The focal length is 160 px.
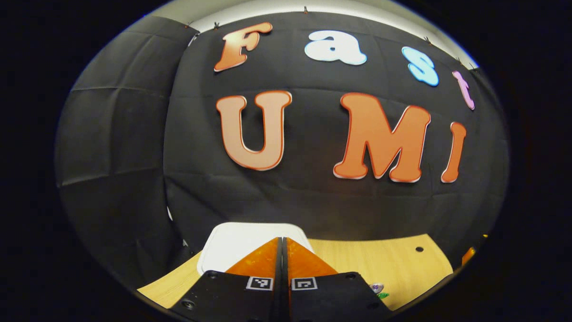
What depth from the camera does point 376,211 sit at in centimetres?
53.1

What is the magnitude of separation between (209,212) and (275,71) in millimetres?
807

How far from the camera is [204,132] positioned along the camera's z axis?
2.029 ft

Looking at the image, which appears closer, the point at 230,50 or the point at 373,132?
the point at 373,132

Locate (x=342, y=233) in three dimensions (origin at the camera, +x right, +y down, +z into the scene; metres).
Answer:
(0.261, 0.376, 0.599)

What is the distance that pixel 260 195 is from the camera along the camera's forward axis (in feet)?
2.068

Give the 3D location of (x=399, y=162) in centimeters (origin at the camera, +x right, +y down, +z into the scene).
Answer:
(42.4, 0.8, 45.4)

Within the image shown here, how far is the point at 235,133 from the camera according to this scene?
58.7 cm

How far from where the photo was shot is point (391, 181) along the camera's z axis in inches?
19.04

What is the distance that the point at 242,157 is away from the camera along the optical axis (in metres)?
0.603

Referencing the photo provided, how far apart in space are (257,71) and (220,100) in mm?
212

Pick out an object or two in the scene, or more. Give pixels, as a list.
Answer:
- garbage bin (229, 244)

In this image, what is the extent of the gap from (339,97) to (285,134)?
25.1 centimetres

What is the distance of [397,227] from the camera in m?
0.530

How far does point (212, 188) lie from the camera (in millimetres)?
658

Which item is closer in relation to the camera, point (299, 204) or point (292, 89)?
point (292, 89)

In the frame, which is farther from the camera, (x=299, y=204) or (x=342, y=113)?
(x=299, y=204)

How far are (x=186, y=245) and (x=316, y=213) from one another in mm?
800
